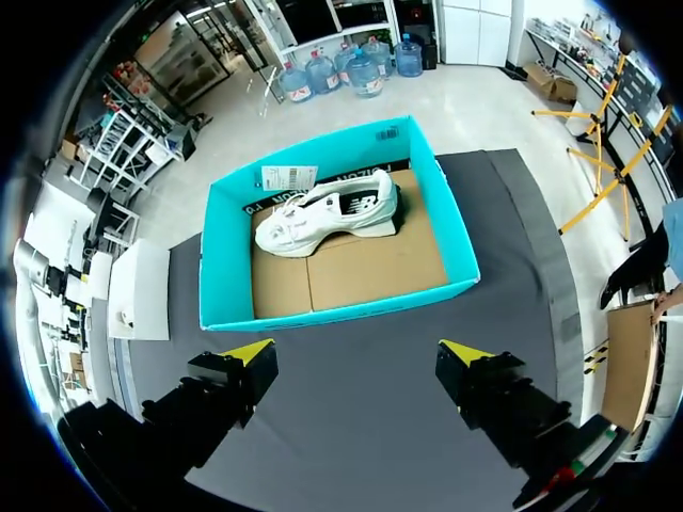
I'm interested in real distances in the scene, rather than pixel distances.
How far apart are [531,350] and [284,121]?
241.3 centimetres

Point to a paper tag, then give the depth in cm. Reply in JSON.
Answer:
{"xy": [286, 178], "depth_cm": 40.7}

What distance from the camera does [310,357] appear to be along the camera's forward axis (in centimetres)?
39.0

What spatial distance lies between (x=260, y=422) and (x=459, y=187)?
2.209 ft

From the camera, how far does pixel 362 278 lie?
1.325 ft

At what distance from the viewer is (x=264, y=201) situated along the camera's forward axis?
46.2 cm

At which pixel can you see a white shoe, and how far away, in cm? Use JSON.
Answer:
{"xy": [324, 219], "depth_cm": 35.2}

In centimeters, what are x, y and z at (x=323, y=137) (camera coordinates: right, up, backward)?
(-5.6, 20.8, -32.8)

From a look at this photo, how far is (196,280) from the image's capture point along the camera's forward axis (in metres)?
0.507

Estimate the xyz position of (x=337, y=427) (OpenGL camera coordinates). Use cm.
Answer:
(-3.8, -31.4, -34.2)

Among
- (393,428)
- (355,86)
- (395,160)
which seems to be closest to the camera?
(393,428)

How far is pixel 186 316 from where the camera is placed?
0.487 m

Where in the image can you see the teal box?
[342, 304]

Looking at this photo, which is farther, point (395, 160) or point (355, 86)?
point (355, 86)

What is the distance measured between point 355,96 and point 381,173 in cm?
199.3

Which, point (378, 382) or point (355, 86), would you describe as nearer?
point (378, 382)

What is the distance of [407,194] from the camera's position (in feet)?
1.407

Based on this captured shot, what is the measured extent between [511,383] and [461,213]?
1.323ft

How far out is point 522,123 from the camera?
1280mm

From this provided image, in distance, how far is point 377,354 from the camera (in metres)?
0.368
